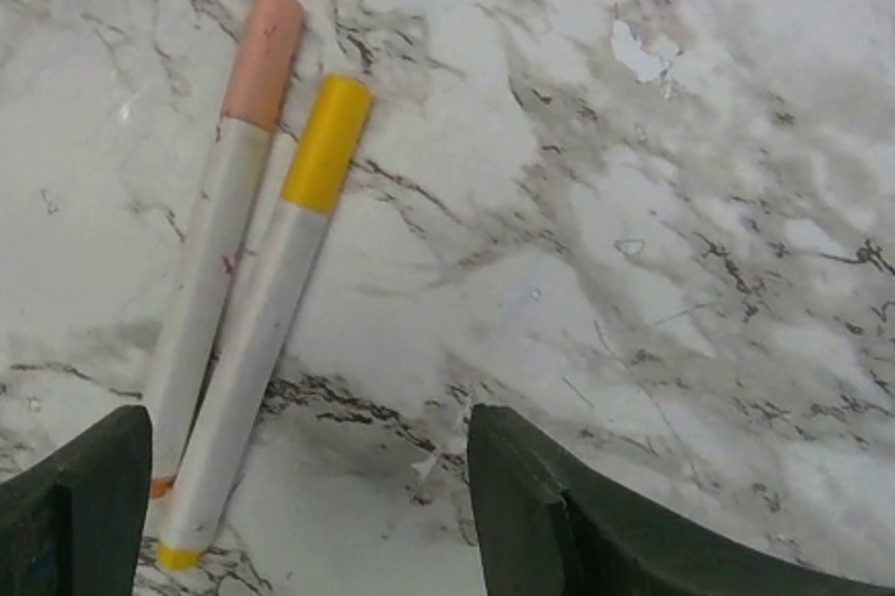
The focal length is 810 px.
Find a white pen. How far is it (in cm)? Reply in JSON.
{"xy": [217, 444], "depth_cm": 19.6}
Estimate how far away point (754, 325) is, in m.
0.186
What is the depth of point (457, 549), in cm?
19.7
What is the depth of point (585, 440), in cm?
19.2
